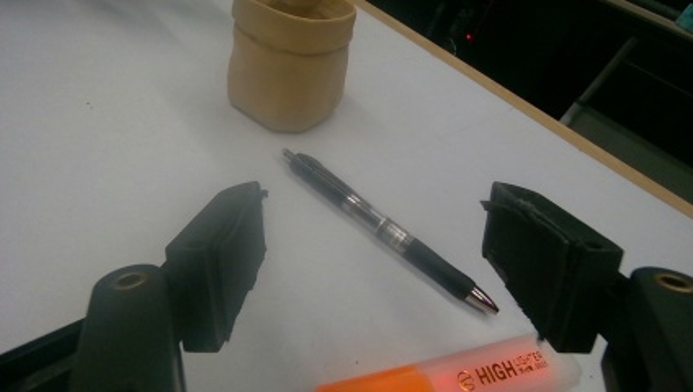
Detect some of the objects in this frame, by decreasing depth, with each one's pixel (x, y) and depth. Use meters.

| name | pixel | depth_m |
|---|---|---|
| black pen | [311, 170] | 0.212 |
| beige cup | [288, 61] | 0.205 |
| orange highlighter | [525, 363] | 0.149 |

